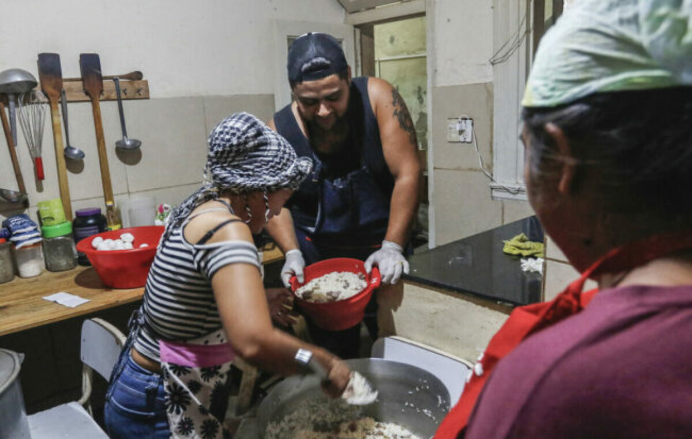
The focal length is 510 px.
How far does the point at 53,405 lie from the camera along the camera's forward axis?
2.40 metres

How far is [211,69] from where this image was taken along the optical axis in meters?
2.83

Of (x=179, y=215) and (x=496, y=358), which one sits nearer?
(x=496, y=358)

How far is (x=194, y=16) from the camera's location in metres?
2.74

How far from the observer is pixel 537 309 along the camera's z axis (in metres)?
0.63

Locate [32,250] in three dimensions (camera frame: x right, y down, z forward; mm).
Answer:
(-1302, 128, 2102)

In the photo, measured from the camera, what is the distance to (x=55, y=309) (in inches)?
69.2

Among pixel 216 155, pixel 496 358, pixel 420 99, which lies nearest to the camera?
pixel 496 358

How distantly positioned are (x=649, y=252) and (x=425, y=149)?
419 centimetres

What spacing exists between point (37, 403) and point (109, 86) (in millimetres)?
1528

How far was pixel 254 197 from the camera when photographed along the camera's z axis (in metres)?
1.21

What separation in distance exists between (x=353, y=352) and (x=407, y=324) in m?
0.37

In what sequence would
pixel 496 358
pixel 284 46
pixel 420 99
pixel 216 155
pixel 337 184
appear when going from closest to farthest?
pixel 496 358, pixel 216 155, pixel 337 184, pixel 284 46, pixel 420 99

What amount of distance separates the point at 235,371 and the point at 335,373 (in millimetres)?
1225

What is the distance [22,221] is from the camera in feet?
6.77

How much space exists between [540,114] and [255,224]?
0.92m

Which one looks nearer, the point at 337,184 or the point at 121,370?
the point at 121,370

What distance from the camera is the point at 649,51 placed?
375 millimetres

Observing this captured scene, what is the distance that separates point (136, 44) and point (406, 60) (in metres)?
2.70

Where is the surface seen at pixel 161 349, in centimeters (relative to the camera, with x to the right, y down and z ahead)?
(-44, 31, 121)

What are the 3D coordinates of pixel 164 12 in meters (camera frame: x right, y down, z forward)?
(-0.95, -1.08, 2.64)

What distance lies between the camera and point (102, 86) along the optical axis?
2422 mm
